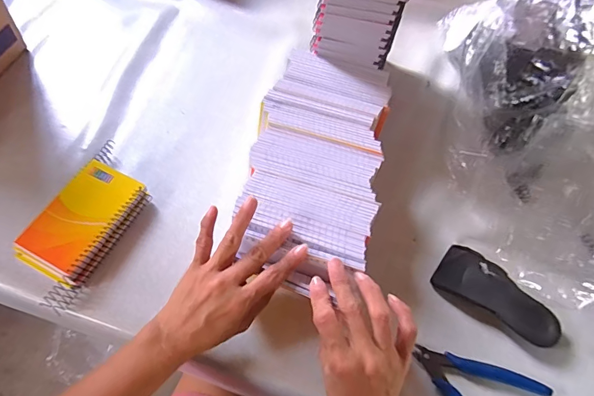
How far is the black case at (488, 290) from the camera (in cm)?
42.7
